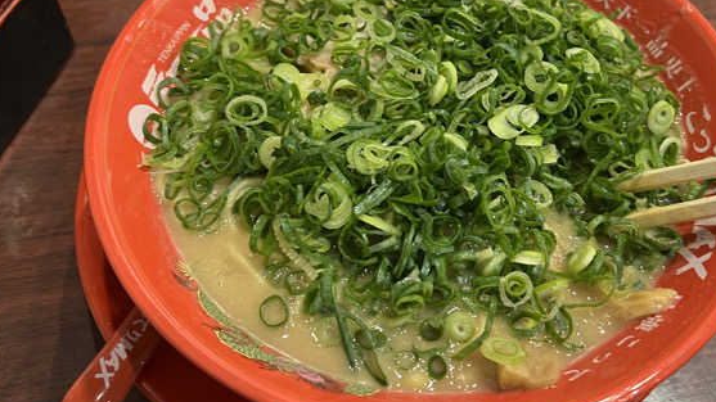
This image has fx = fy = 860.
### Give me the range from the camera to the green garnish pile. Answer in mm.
255mm

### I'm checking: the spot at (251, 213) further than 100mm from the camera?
Yes

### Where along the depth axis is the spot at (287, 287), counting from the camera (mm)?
247mm

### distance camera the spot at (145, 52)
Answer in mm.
267mm

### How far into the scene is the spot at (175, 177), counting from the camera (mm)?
261mm

